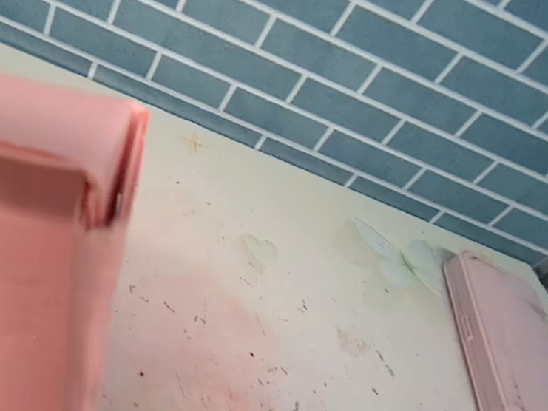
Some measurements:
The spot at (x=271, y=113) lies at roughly 24 in from the camera.
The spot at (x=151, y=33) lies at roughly 21 in from the camera.
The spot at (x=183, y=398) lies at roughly 13 in from the camera.
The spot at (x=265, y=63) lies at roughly 22 in from the camera.
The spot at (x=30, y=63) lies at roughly 19 in from the camera.
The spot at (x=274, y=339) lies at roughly 16 in from the camera.
